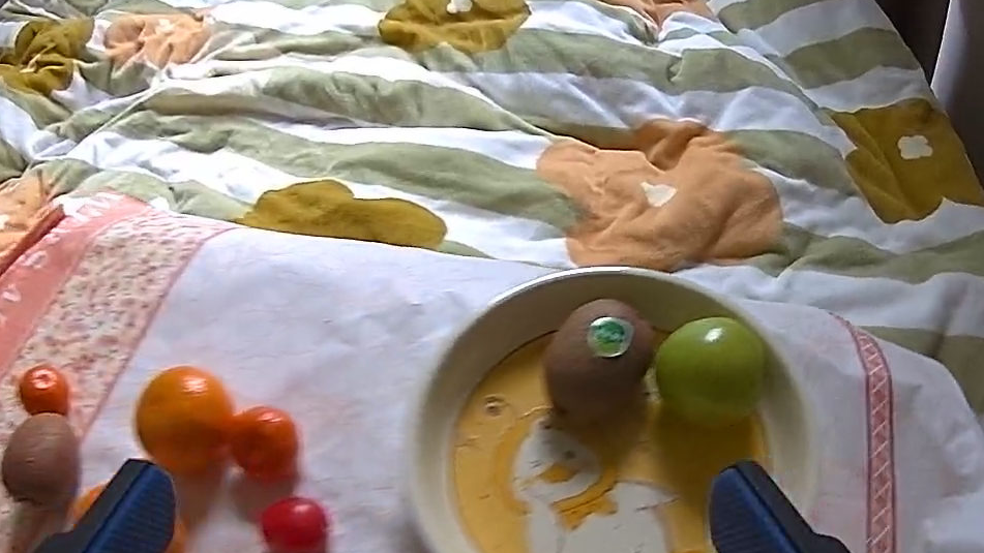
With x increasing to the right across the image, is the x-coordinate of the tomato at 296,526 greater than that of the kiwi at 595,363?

No.

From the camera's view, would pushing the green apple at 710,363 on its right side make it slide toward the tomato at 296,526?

Yes.

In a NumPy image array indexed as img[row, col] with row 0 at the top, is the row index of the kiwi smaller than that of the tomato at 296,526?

Yes.

